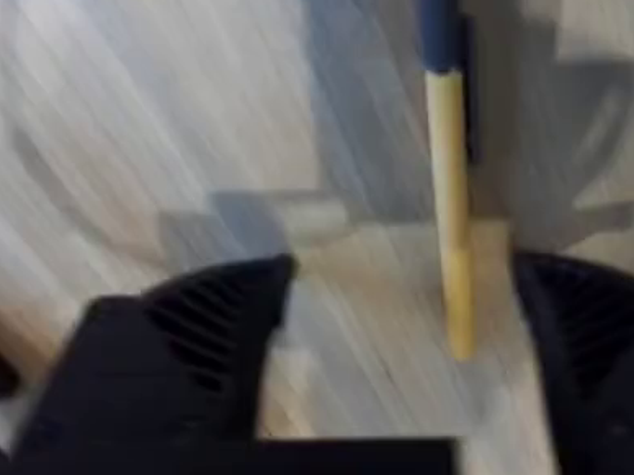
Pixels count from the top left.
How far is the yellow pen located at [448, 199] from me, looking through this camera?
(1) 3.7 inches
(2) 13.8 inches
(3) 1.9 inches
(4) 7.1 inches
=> (4) 7.1 inches
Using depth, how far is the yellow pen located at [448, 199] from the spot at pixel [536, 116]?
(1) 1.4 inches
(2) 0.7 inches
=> (1) 1.4 inches
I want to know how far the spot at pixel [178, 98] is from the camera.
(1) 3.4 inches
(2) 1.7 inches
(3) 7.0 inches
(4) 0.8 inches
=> (3) 7.0 inches
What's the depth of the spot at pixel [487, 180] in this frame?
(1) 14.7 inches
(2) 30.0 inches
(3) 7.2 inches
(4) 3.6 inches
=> (3) 7.2 inches
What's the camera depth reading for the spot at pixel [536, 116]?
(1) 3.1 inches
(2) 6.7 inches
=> (2) 6.7 inches
